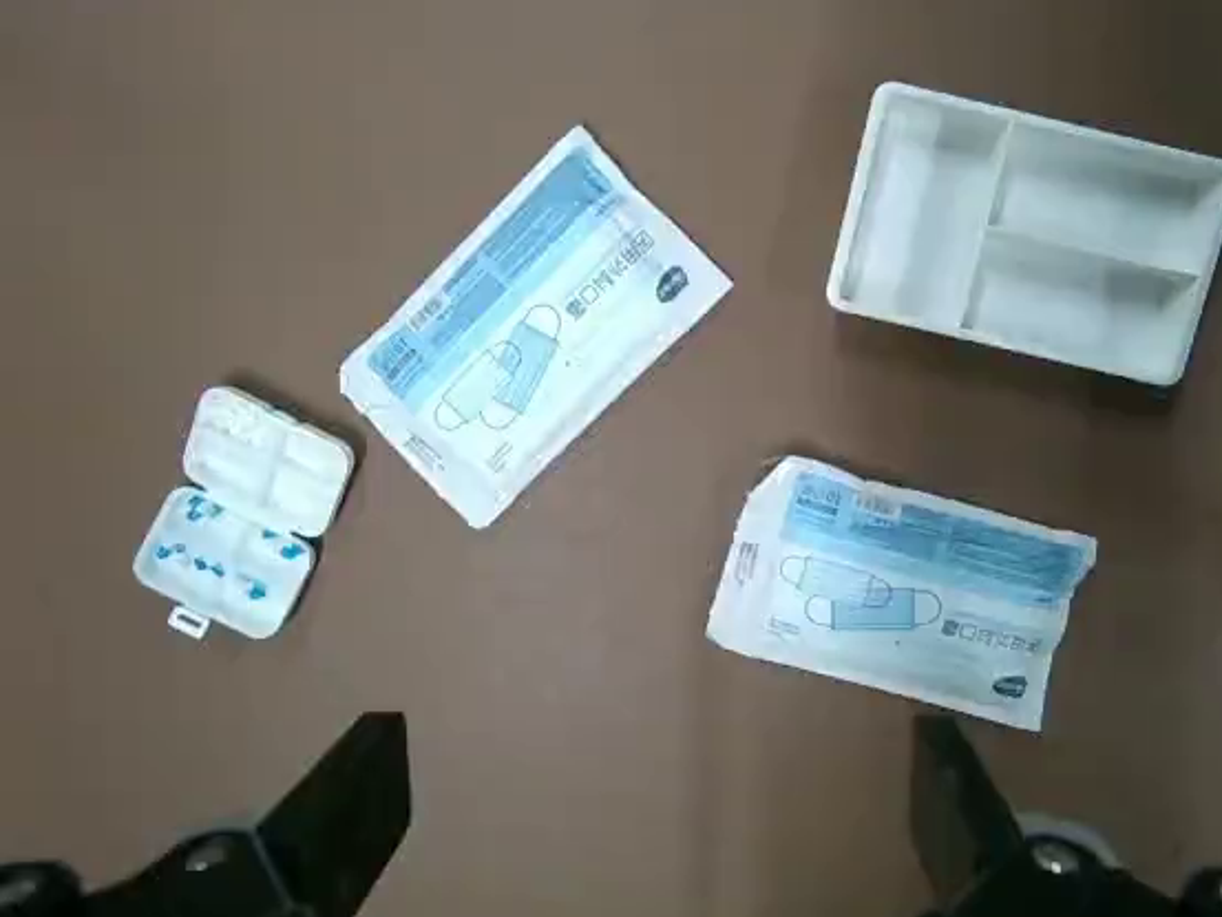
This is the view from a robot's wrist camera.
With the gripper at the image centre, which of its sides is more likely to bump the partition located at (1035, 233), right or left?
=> Right.
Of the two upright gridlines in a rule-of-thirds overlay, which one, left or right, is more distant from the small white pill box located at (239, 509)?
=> Right.
